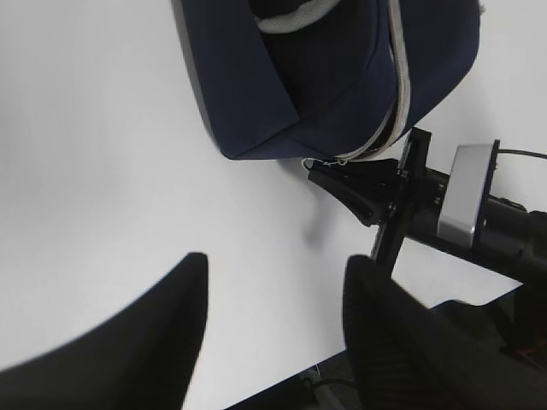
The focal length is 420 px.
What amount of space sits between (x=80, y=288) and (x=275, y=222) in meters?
0.184

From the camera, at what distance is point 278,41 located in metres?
0.300

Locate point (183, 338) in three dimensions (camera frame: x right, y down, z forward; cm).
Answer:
(-2.0, 3.2, 9.2)

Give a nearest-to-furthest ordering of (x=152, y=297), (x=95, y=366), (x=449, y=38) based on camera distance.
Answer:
1. (x=95, y=366)
2. (x=152, y=297)
3. (x=449, y=38)

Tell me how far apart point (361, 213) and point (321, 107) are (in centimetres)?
10.2

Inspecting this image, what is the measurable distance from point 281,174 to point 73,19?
0.234 metres

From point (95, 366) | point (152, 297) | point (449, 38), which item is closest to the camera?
point (95, 366)

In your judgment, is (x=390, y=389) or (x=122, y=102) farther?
(x=122, y=102)

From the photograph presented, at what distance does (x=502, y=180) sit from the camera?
0.573 m

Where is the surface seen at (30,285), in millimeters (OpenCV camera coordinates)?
(-186, 73, 326)

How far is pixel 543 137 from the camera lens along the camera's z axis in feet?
2.051

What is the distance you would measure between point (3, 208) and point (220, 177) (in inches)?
6.98

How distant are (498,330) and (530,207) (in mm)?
181

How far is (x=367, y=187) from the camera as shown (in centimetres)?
33.7

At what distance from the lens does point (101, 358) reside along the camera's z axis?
0.215 ft

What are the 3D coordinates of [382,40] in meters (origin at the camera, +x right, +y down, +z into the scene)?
(0.064, -0.088, 0.248)

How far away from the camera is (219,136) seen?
38.8cm

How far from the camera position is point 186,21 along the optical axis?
1.243 feet

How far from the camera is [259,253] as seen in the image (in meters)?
0.411

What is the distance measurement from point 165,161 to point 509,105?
0.496 meters

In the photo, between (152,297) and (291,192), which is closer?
(152,297)

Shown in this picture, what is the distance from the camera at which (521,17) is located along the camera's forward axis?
0.649 m

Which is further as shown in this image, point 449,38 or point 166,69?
point 166,69
